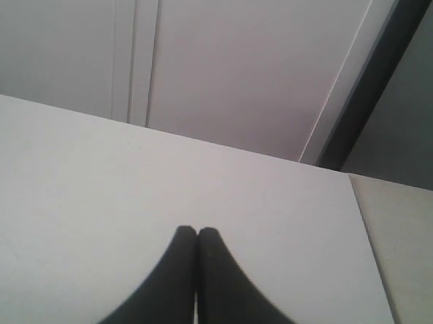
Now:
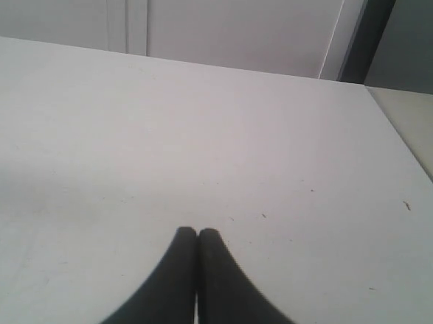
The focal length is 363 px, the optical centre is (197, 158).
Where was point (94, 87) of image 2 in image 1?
[96, 173]
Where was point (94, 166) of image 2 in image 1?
[89, 283]
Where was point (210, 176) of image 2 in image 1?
hidden
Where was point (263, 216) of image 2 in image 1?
out of view
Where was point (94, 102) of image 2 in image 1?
[94, 194]
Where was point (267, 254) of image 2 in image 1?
out of view
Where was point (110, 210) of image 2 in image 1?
out of view
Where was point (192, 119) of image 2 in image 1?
[184, 219]
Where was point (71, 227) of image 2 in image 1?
out of view
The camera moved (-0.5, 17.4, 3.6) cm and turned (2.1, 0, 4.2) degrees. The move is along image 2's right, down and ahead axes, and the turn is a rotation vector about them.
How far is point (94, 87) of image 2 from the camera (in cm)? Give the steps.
Same point in image 1: (96, 173)
Lens distortion: small
Corrected for the turn = (96, 173) rotated by (-2.1, 0, -4.2) degrees = (98, 194)
Shift in y = 194 - 87 = 107 px
Pixels from centre = 194 - 158 = 36 px
Depth = (focal length · move down - pixels from centre · move ahead) / shift = (363 · 17.4 - 36 · 3.6) / 107 = (6316.2 - 129.6) / 107 = 6186.6 / 107 = 57.8 cm
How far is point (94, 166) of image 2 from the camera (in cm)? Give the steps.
Same point in image 1: (89, 283)
Lens distortion: small
Corrected for the turn = (89, 283) rotated by (-2.1, 0, -4.2) degrees = (98, 306)
Shift in y = 306 - 166 = 140 px
Pixels from centre = 306 - 158 = 148 px
Depth = (focal length · move down - pixels from centre · move ahead) / shift = (363 · 17.4 - 148 · 3.6) / 140 = (6316.2 - 532.8) / 140 = 5783.4 / 140 = 41.3 cm
